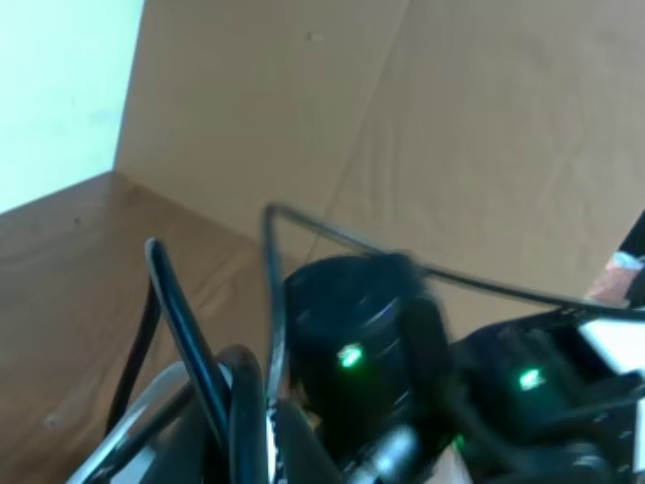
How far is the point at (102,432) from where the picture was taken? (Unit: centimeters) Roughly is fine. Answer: 54
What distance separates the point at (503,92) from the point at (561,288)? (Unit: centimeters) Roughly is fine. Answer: 31
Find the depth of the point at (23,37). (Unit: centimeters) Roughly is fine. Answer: 68
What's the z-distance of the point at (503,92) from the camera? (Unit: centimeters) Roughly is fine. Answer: 83
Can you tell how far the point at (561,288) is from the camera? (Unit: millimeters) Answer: 906
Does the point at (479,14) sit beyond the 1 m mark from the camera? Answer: No.
